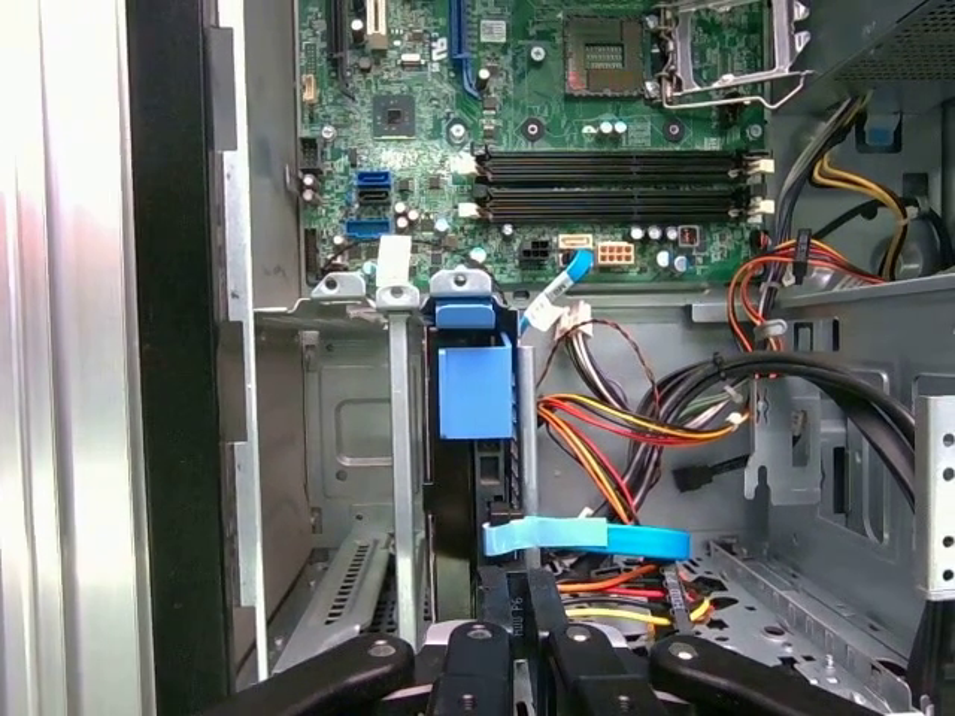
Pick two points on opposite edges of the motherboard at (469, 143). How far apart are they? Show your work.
Actual size ≈ 24.0 cm
Edges: (300, 143), (763, 143)
Size in pixels = 763 − 300 = 463 px
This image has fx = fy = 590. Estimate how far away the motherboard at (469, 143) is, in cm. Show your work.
Distance = focal length × actual size / size in pixels = 590 × 24.0 / 463 = 30.6 cm
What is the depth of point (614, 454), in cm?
31.3
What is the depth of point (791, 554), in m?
0.301
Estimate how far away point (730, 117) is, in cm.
30.6
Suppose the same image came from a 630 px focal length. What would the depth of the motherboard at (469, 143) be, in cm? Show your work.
Distance = focal length × actual size / size in pixels = 630 × 24.0 / 463 = 32.7 cm
